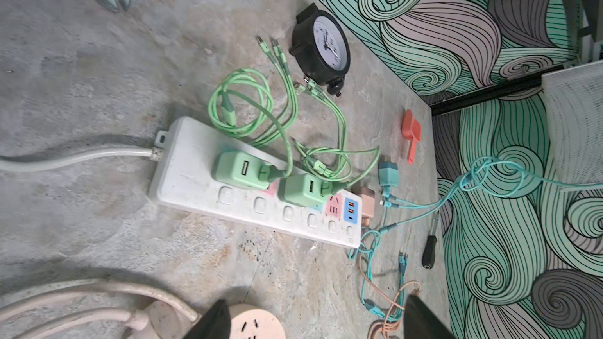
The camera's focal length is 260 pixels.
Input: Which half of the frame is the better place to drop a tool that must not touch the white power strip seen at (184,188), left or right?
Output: right
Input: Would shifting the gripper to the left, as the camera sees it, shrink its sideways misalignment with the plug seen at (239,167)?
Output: yes
